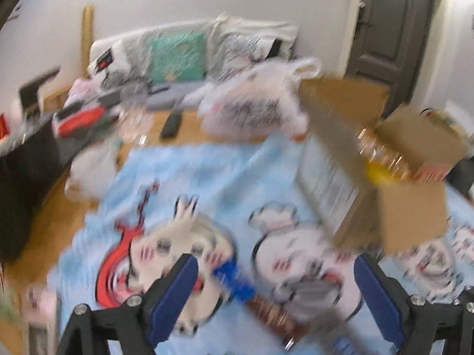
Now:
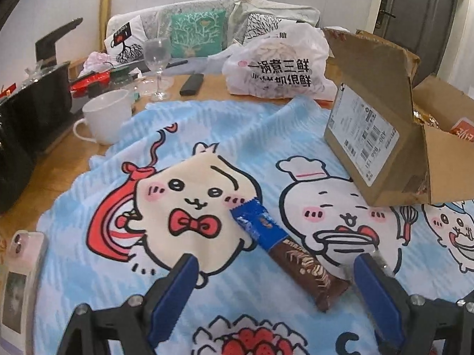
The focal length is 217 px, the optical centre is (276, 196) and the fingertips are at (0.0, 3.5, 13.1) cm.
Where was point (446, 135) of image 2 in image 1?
[404, 187]
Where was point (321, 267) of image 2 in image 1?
[286, 316]
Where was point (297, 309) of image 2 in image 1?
[267, 348]
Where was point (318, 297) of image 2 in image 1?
[285, 338]
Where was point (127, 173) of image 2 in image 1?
[120, 231]
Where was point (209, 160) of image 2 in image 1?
[190, 217]
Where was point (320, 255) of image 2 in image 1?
[286, 303]
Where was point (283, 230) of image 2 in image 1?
[254, 284]
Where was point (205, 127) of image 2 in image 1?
[185, 180]
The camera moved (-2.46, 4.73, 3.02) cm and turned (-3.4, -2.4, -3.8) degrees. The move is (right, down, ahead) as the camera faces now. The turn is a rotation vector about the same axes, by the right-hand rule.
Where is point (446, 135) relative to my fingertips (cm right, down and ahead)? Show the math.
Match in image 1: (404, 187)
Lens distortion: too large to triangulate
Depth by eye ≈ 16.0 cm
Right of the camera ≈ 16.9 cm
Down from the camera ≈ -6.1 cm
From the fingertips = (right, down, depth) − fingertips = (16.9, -6.1, 16.0) − (0.0, 3.5, 13.1) = (16.9, -9.6, 2.9) cm
Would closing now pinch that exact spot? no
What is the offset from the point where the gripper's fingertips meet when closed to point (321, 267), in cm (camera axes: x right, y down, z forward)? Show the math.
Match in image 1: (286, 316)
Lens distortion: large, but it mostly cancels out here
Corrected for the turn = (286, 316) rotated by (3.4, 2.4, 3.8) degrees = (287, 301)
Disparity in x = 287 − 321 = -34 px
Pixels from centre = 287 − 276 = 11 px
Depth = (focal length × move right − pixels from centre × move ahead) ÷ disparity = (217 × (-2.46) − 11 × 3.02) ÷ (-34) = (-533.82 − 33.22) ÷ (-34) = -567.04 ÷ (-34) = 16.7 cm
Right of the camera ≈ 3.7 cm
Down from the camera ≈ 5.8 cm
From the fingertips = (right, down, depth) − fingertips = (3.7, 5.8, 16.7) − (0.0, 3.5, 13.1) = (3.7, 2.3, 3.6) cm
Would closing now pinch that exact spot? no
